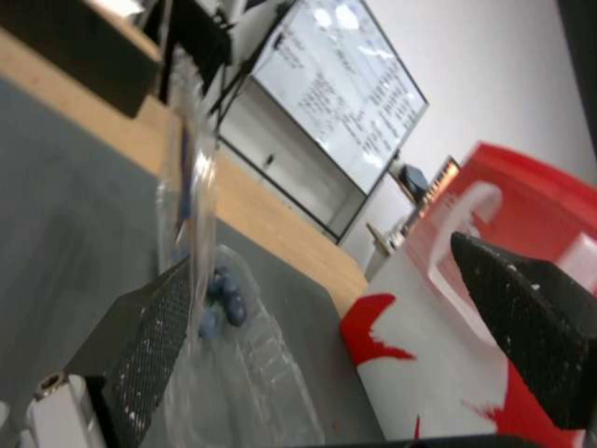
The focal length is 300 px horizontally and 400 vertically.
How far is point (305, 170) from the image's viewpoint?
9.777 ft

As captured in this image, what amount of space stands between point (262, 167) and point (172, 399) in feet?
8.98

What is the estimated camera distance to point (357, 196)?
315.2 cm

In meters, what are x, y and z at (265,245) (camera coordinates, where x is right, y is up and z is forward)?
(-0.053, -0.024, 0.500)

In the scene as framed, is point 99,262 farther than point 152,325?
Yes

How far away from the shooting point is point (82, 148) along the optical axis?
316mm

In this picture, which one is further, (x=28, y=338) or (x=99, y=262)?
(x=99, y=262)

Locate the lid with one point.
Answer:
(189, 186)

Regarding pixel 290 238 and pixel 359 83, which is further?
pixel 359 83

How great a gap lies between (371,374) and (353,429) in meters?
0.08

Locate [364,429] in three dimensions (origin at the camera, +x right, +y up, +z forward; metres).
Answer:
(0.076, -0.176, 0.347)

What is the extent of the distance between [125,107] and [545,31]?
150.98 inches

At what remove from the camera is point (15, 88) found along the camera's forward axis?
302 mm

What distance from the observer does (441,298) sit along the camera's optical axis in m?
0.34

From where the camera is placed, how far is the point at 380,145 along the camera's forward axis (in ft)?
9.45

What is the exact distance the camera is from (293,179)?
2983 mm

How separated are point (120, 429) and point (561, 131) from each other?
450.1cm

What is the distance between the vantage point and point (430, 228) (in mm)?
398
